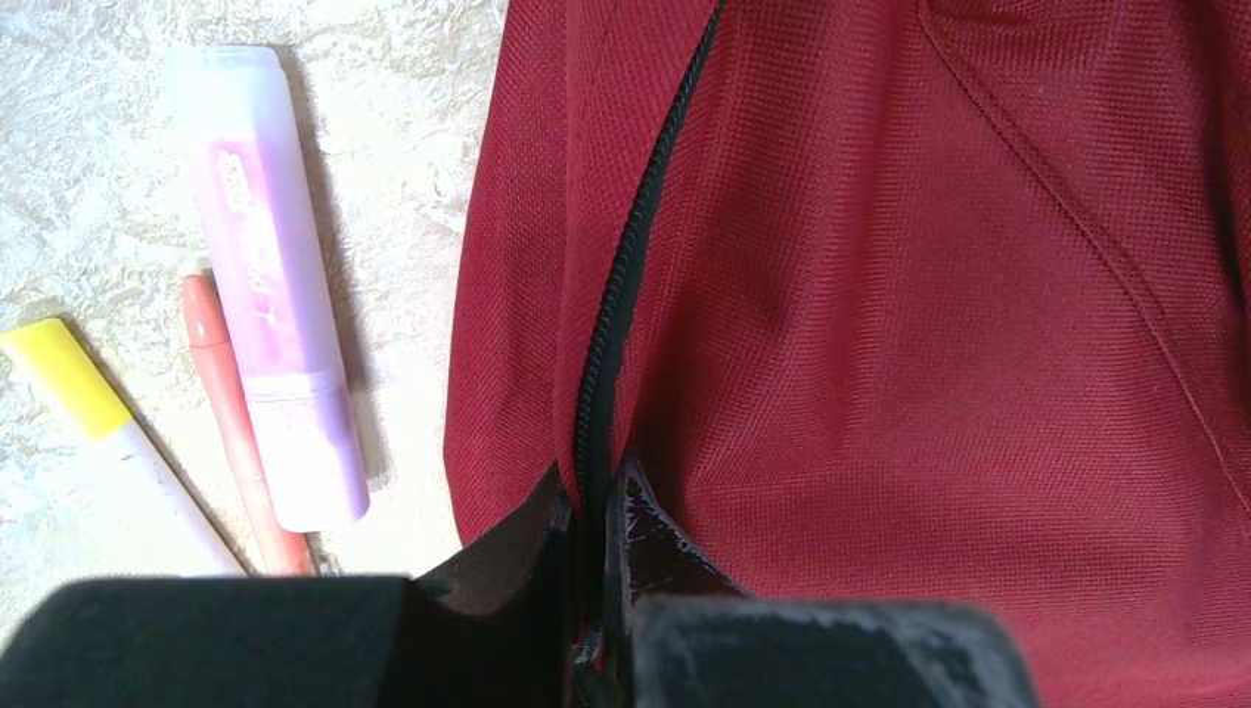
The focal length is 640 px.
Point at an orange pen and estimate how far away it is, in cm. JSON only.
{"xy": [229, 415], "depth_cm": 16.0}
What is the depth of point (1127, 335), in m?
0.134
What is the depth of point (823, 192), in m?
0.126
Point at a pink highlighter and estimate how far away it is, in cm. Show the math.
Position in the image: (272, 295)
Edge pixels: (217, 47), (335, 525)
Size in the image = sqrt((335 - 217)^2 + (525 - 47)^2) = 492 px
Real size ≈ 11.6 cm
Distance = focal length * real size / size in the image = 640 * 11.6 / 492 = 15.1 cm
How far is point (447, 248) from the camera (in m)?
0.163
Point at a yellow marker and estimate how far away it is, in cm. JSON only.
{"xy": [90, 415], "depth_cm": 15.7}
